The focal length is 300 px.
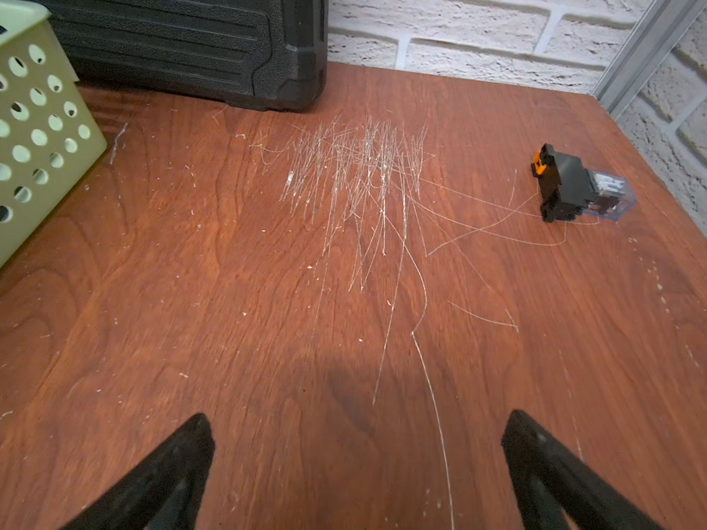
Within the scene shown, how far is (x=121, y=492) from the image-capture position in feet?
0.220

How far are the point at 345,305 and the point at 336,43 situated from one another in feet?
1.167

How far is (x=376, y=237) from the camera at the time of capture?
8.15 inches

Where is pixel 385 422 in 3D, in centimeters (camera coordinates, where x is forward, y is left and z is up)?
(14.3, -1.5, -7.1)

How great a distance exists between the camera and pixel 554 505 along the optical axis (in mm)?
79

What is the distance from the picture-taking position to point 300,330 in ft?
0.547

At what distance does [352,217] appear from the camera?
0.713 ft

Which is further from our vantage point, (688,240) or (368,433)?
(688,240)

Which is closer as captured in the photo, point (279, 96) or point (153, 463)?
point (153, 463)

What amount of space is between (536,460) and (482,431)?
0.074 m

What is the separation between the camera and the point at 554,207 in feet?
0.754

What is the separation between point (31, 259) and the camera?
183 millimetres

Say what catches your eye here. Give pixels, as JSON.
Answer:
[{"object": "clear cap", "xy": [612, 194]}]

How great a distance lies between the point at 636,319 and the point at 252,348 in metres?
0.240

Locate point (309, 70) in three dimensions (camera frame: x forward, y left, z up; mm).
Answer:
(257, 37, 156)

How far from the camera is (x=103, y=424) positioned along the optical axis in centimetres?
13.9

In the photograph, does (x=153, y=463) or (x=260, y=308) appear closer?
(x=153, y=463)

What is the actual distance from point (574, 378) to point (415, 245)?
0.383 ft
